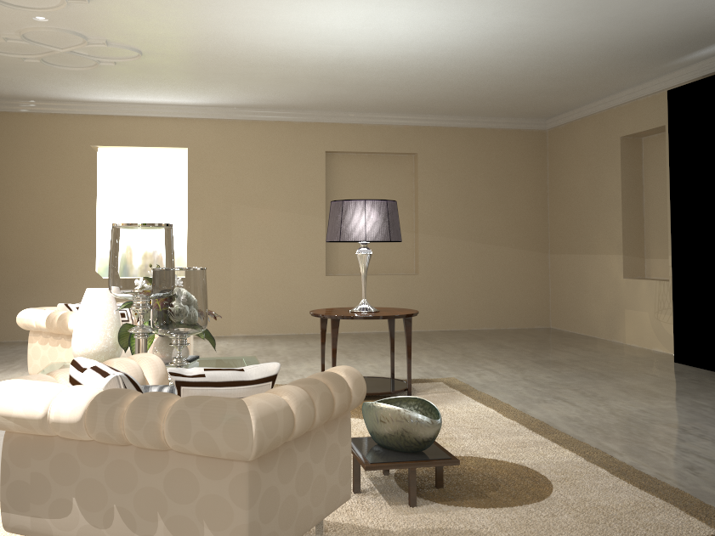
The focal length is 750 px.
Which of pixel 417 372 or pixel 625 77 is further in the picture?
pixel 625 77

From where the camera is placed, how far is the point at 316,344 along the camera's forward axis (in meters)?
7.12

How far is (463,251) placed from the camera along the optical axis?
27.4ft

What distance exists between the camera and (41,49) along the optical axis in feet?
17.8

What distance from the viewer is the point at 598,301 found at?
757cm

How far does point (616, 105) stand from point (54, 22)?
4987 mm

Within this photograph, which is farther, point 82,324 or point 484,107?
point 484,107

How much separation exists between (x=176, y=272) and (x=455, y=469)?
1373 millimetres

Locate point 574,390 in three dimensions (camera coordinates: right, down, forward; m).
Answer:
(1.36, 0.76, 4.82)

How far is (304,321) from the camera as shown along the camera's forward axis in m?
7.99

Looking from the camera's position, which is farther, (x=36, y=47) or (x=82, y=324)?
(x=36, y=47)

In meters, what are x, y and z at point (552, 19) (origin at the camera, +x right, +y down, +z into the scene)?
(1.26, -1.60, 4.76)

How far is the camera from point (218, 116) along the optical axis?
772 centimetres

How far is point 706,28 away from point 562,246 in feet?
11.7

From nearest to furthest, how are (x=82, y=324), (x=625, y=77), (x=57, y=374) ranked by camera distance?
(x=57, y=374) < (x=82, y=324) < (x=625, y=77)

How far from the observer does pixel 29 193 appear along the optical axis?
7.38 m

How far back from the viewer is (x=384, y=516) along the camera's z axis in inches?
100

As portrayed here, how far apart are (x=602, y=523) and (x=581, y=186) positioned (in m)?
5.81

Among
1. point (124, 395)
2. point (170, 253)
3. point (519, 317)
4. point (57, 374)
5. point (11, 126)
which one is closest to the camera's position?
point (124, 395)

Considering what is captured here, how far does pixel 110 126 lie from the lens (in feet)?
24.7

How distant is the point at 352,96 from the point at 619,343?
3.44m

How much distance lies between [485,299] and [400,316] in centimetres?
415

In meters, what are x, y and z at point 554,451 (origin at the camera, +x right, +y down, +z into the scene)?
(0.86, 0.79, 3.35)
